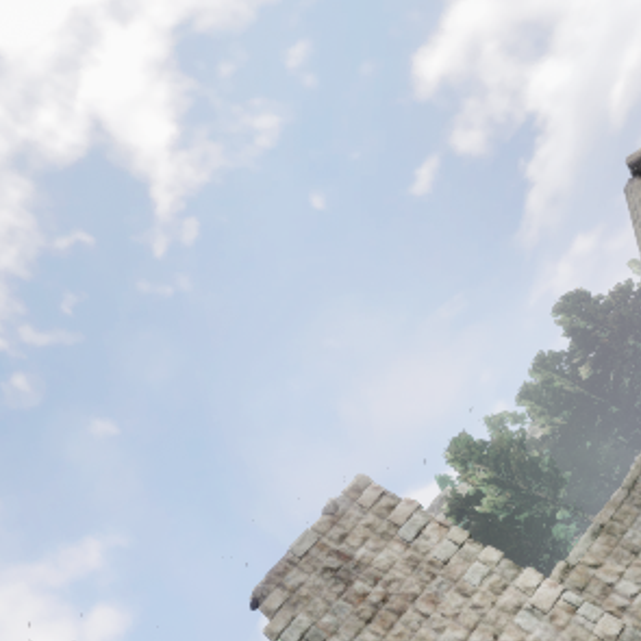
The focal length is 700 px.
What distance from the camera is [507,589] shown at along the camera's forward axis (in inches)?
573

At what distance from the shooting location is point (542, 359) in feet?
236

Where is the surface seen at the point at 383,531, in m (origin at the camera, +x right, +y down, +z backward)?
(1.39, 4.88, -15.79)

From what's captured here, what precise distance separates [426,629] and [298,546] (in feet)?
10.9

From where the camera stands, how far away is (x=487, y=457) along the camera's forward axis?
52445 millimetres

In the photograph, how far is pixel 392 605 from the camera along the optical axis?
14.4m

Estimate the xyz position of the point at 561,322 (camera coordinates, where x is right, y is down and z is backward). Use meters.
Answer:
(21.53, 1.17, -71.12)

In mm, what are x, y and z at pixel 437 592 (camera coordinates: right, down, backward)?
(2437, 5803, -14594)

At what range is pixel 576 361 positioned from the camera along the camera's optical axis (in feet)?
227

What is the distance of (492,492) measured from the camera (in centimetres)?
5041

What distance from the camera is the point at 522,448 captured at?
5050 centimetres

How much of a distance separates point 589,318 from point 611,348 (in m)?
3.42

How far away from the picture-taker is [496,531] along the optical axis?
2019 inches

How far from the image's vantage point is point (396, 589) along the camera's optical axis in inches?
578
